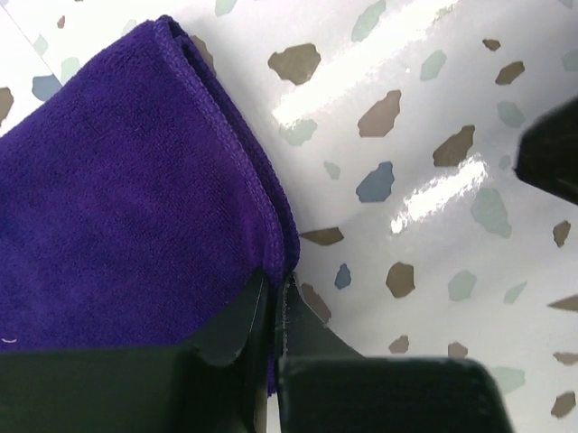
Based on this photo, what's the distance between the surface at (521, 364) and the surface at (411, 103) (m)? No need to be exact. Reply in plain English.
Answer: Somewhere around 0.12 metres.
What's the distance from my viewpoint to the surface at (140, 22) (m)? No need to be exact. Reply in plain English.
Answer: Roughly 0.14 metres from the viewpoint.
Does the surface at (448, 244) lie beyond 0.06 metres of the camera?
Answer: Yes.
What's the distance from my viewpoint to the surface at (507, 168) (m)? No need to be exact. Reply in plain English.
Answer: Estimated at 0.13 metres.
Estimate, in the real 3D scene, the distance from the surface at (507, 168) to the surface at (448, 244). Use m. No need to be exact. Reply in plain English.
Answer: They're about 0.04 metres apart.
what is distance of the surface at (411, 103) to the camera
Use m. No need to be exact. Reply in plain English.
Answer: Around 0.13 metres.
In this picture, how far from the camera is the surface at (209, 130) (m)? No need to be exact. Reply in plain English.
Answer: Its depth is about 0.13 metres.
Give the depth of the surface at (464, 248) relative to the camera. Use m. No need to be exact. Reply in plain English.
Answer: Maybe 0.14 metres.
